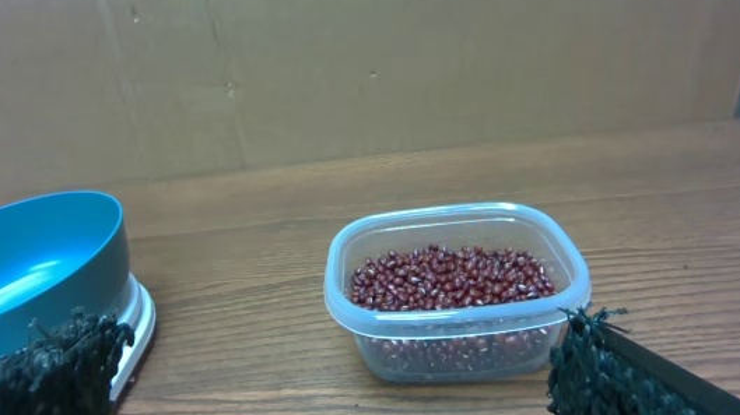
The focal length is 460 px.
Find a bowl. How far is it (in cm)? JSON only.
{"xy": [479, 343], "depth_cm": 25.4}
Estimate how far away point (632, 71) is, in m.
0.58
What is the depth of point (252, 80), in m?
0.59
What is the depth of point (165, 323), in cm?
37.5
